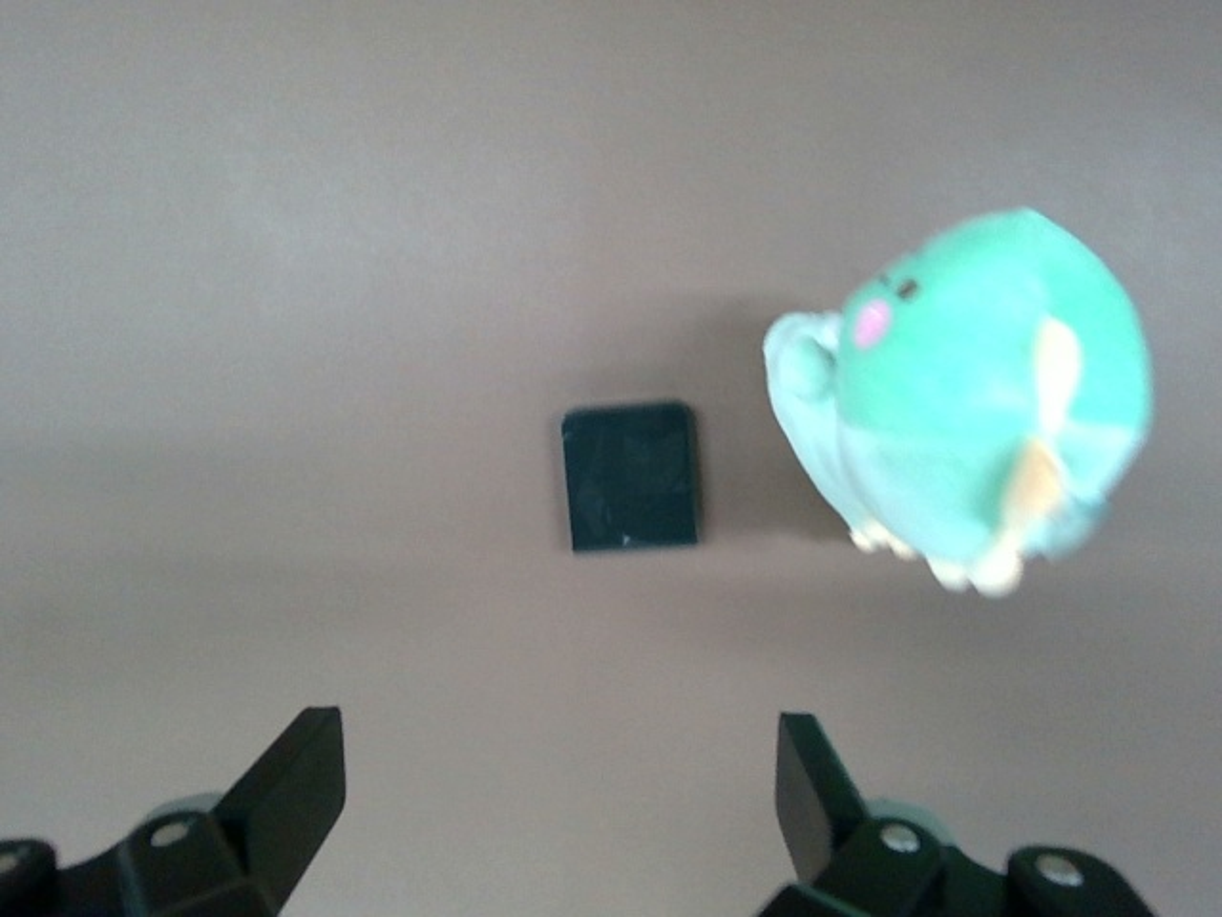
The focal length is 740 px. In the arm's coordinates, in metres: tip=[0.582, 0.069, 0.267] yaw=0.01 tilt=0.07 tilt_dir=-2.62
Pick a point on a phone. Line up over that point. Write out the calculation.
Phone: at (631, 478)
Spot straight below the gripper: (619, 497)
Offset right in the image: about 0.006 m
Offset up in the image: about 0.011 m
Image right, in the arm's axes = (cos(yaw), sin(yaw)) = (cos(0.01), sin(0.01)) = (1.000, 0.010)
Image up, in the arm's axes = (-sin(yaw), cos(yaw)) = (-0.010, 1.000)
Move = offset right * image right + offset up * image up = 0.006 * (1.000, 0.010) + 0.011 * (-0.010, 1.000) = (0.006, 0.011) m
New position = tip + move = (0.582, 0.069) + (0.006, 0.011) = (0.588, 0.080) m
Length of the move = sqrt(0.006^2 + 0.011^2) = 0.013 m
Lined up already (within 0.02 m)? 0.013 < 0.02, so yes
